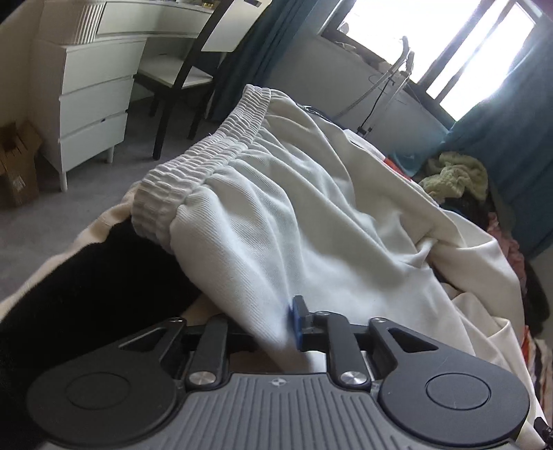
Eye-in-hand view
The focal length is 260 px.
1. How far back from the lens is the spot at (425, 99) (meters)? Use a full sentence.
Seen from the camera, the spot at (425, 99) lies at a depth of 1.326 metres.
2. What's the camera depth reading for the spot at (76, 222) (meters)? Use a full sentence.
Seen from the camera, the spot at (76, 222) lies at a depth of 0.797 metres.
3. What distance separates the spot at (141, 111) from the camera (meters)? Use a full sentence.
Along the camera's viewing axis, the spot at (141, 111) is 1.394 metres out.
